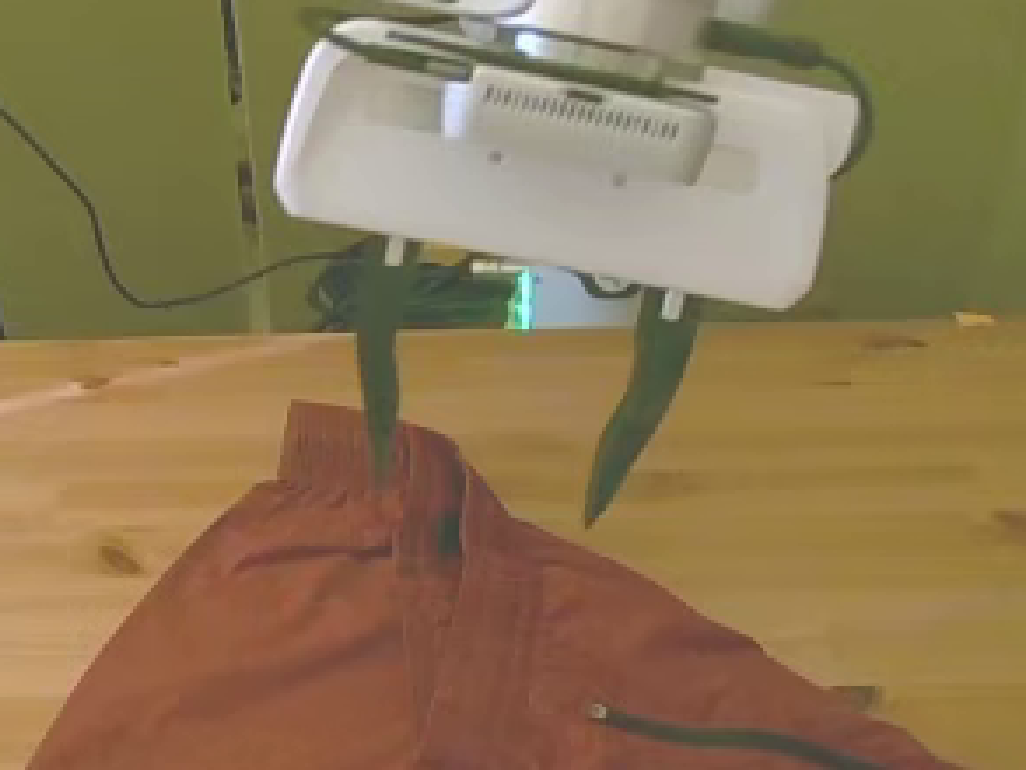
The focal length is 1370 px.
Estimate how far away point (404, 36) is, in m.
0.473
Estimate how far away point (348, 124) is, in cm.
49.1
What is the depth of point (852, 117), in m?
0.496
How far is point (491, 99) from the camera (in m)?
0.489
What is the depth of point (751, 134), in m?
0.485
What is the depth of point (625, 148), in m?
0.491
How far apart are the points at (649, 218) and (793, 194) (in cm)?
5.1
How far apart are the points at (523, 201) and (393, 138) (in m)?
0.052
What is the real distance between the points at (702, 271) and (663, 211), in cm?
2.6
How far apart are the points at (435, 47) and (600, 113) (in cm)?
6.4
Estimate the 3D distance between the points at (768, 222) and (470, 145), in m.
0.110
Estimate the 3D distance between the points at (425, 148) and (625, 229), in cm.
7.8
